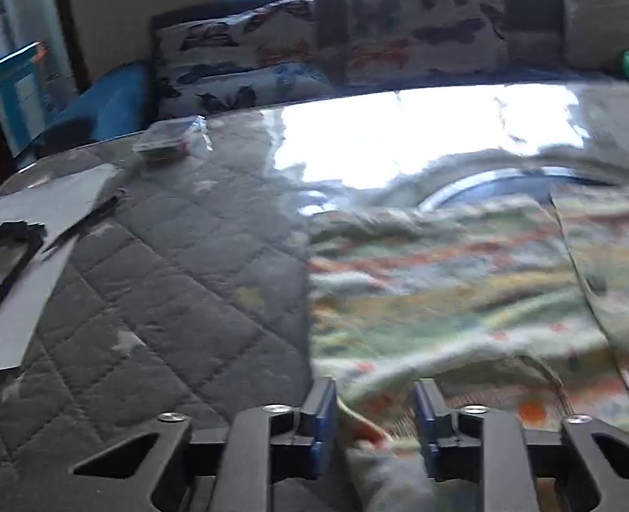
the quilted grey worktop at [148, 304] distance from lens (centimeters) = 29.3
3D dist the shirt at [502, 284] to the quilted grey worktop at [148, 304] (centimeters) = 21.7
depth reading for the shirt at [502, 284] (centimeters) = 25.9
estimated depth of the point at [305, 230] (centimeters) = 33.3
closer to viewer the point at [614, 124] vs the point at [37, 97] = point at [614, 124]
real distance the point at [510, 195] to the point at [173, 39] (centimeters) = 164.4
